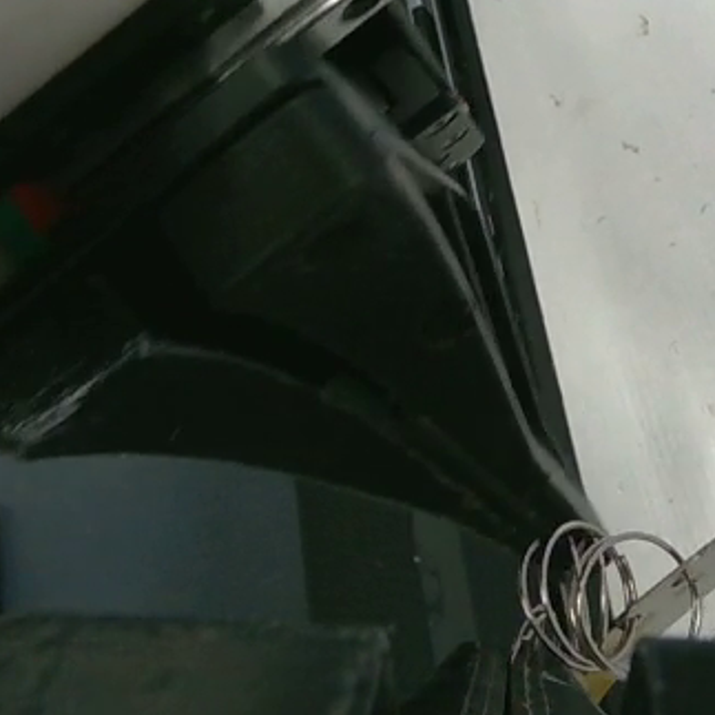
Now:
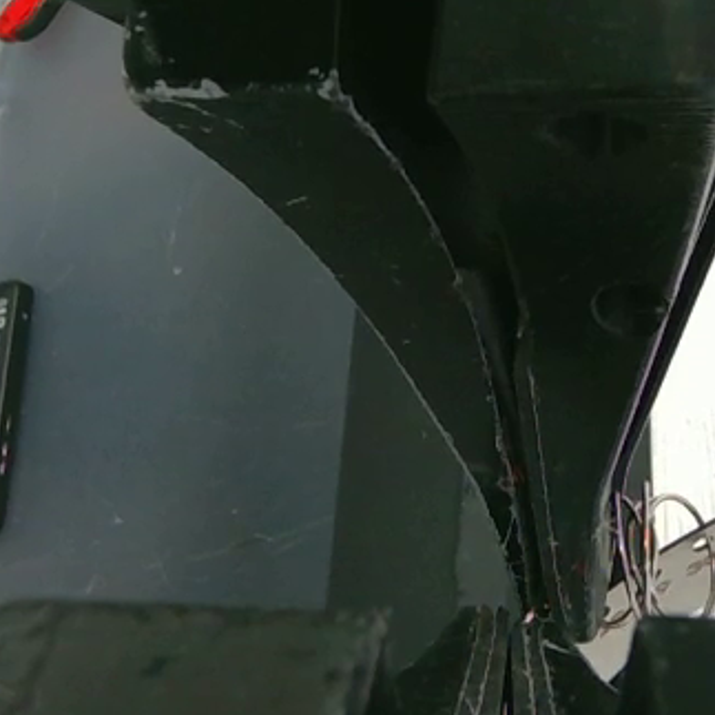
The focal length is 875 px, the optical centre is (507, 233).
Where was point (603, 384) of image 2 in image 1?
on the gripper
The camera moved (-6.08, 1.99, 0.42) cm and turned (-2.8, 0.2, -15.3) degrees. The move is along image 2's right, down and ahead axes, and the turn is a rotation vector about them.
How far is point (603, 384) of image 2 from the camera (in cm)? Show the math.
In image 1: it moves with the camera, so can't triangulate
Depth by eye ≈ 10.0 cm
